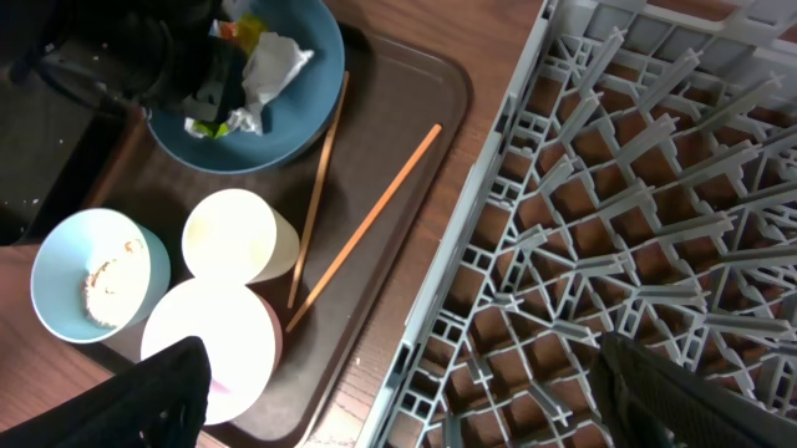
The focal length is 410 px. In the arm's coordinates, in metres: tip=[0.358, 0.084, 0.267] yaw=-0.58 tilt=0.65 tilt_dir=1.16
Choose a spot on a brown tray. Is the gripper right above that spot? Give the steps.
Brown tray: pixel (407, 86)
Where the gripper would land: (431, 327)
Gap right in the image: about -0.023 m
Gap up in the image: about 0.232 m
Image right, in the arm's axes = (cos(yaw), sin(yaw)) = (cos(-0.58), sin(-0.58)) = (0.836, -0.548)
Image up, in the arm's axes = (-sin(yaw), cos(yaw)) = (0.548, 0.836)
Move = gap right * image right + gap up * image up = -0.023 * (0.836, -0.548) + 0.232 * (0.548, 0.836) = (0.108, 0.207) m
Goal = tip + move = (0.358, 0.084) + (0.108, 0.207) = (0.466, 0.291) m
Distance to move = sqrt(0.108^2 + 0.207^2) = 0.233 m
Lined up (within 0.02 m)? 0.233 >= 0.02, so no
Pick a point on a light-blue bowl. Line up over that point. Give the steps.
Light-blue bowl: pixel (84, 243)
Where the gripper would land: (431, 327)
Gap right in the image: about -0.337 m
Gap up in the image: about 0.073 m
Image right, in the arm's axes = (cos(yaw), sin(yaw)) = (cos(-0.58), sin(-0.58)) = (0.836, -0.548)
Image up, in the arm's axes = (-sin(yaw), cos(yaw)) = (0.548, 0.836)
Move = gap right * image right + gap up * image up = -0.337 * (0.836, -0.548) + 0.073 * (0.548, 0.836) = (-0.242, 0.246) m
Goal = tip + move = (0.358, 0.084) + (-0.242, 0.246) = (0.116, 0.330) m
Distance to move = sqrt((-0.242)^2 + 0.246^2) = 0.345 m
Lined up before moving (within 0.02 m)? 0.345 >= 0.02, so no
